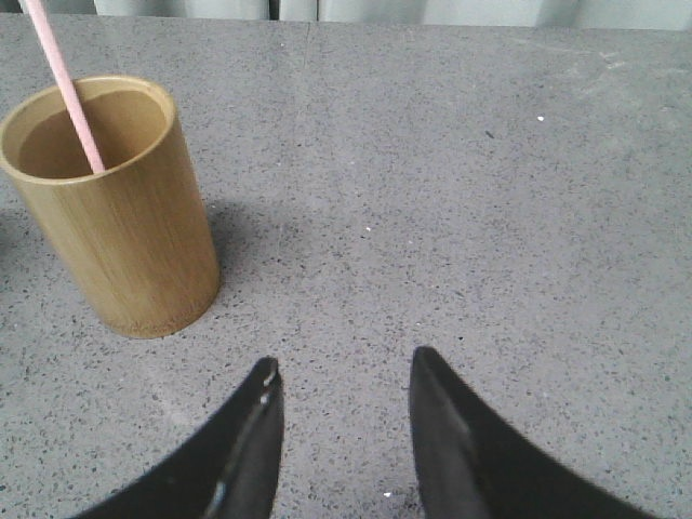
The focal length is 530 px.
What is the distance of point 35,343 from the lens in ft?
1.04

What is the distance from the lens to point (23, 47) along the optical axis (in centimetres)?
53.5

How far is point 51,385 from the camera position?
0.30 m

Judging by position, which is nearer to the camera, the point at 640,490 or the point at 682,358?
the point at 640,490

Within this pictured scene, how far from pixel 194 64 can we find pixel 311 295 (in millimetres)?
299

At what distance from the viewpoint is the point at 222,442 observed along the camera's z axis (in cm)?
7.9

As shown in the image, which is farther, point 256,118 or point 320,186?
point 256,118

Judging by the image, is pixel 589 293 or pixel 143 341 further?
pixel 589 293

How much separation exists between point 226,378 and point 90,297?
87mm

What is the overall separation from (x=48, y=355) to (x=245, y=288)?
4.69 inches

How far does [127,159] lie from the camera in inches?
12.19

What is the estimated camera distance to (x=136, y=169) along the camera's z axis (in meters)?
0.23

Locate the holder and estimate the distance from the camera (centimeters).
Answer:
(114, 207), 23.8 centimeters

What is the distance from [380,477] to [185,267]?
151 millimetres

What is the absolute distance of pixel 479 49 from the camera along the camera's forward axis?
1.793ft

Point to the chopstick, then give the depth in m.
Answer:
(65, 88), 0.261 m

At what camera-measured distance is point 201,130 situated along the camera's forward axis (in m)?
0.45

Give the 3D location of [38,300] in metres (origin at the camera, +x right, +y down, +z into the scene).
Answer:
(-0.191, 0.033, 0.338)

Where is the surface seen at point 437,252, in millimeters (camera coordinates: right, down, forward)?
(66, 4, 369)
